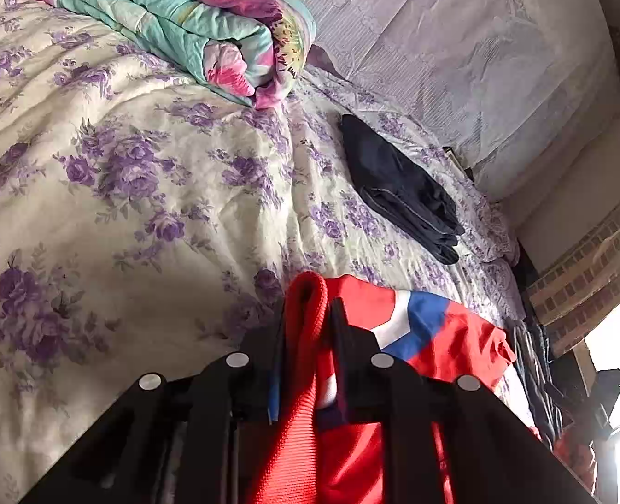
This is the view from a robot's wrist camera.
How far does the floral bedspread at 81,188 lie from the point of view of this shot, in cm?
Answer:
That's 10.2 centimeters.
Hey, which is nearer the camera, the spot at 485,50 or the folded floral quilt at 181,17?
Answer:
The folded floral quilt at 181,17 is nearer the lens.
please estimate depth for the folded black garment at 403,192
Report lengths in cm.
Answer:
Somewhere near 39.9 centimeters.
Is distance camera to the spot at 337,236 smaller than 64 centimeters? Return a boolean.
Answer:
true
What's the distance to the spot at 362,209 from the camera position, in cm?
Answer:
Roughly 34.1 centimeters from the viewpoint.
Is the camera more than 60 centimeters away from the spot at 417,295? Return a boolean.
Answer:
false
